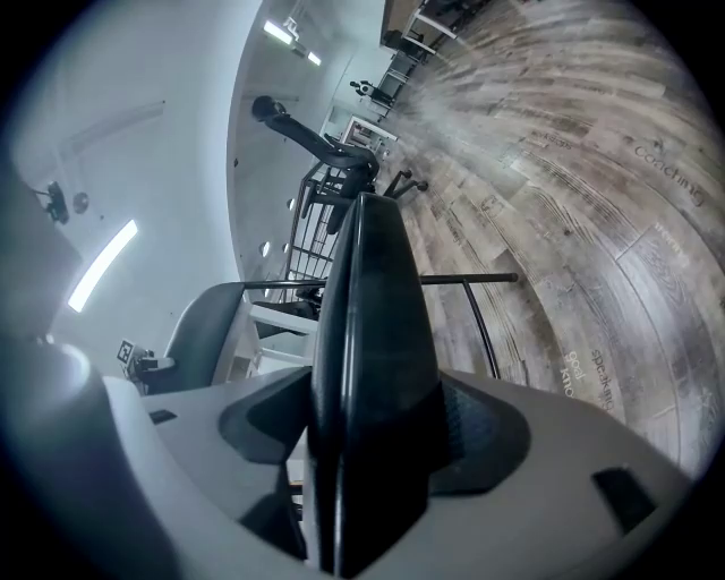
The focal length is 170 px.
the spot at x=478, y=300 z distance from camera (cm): 49
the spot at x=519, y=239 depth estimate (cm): 39
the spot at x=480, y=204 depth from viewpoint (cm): 55
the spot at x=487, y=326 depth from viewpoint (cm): 43
